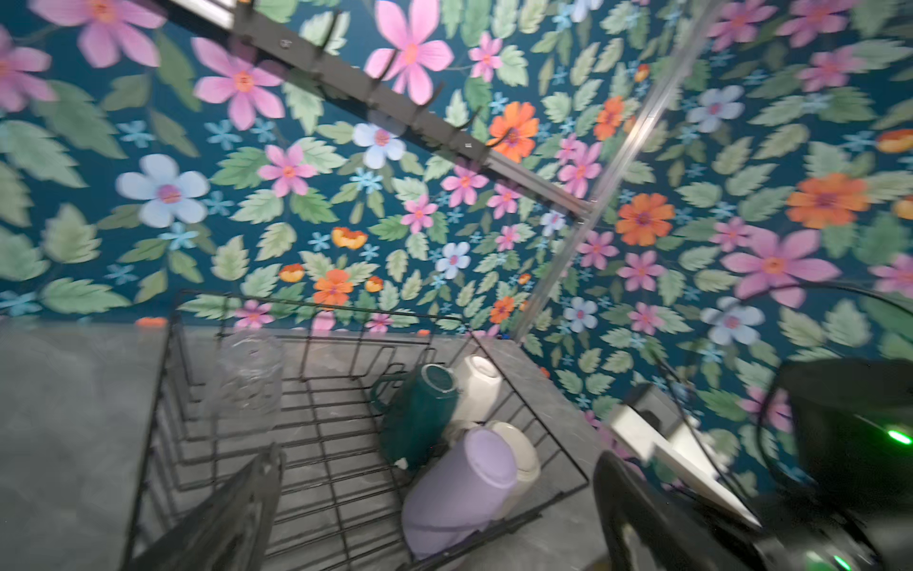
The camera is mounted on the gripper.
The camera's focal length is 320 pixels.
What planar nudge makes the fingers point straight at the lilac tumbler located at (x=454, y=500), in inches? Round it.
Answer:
Just 1in right and 9in down.
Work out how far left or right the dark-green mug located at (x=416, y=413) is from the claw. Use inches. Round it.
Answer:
Should be 1in left.
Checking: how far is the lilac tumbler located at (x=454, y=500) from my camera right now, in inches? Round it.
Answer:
12in or so.
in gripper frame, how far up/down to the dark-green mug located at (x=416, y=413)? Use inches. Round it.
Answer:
It's 8in down in the gripper's frame.
